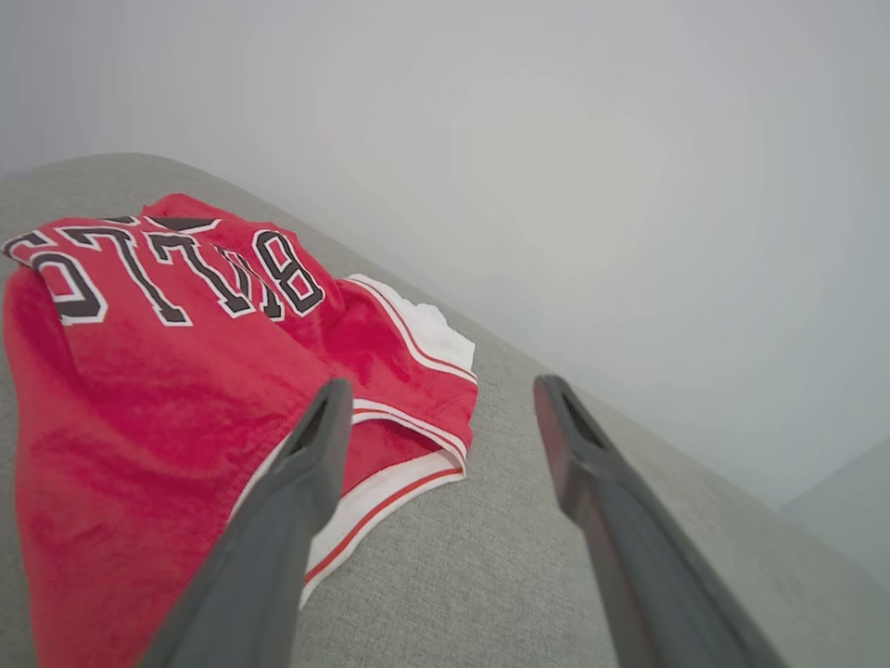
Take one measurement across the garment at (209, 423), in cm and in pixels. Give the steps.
Actual size: about 24.1 cm
Edge pixels: (17, 442), (475, 399)
Size in the image = sqrt((475 - 17)^2 + (442 - 399)^2) = 460 px
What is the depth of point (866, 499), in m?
0.756
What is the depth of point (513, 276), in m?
0.588
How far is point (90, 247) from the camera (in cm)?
19.1
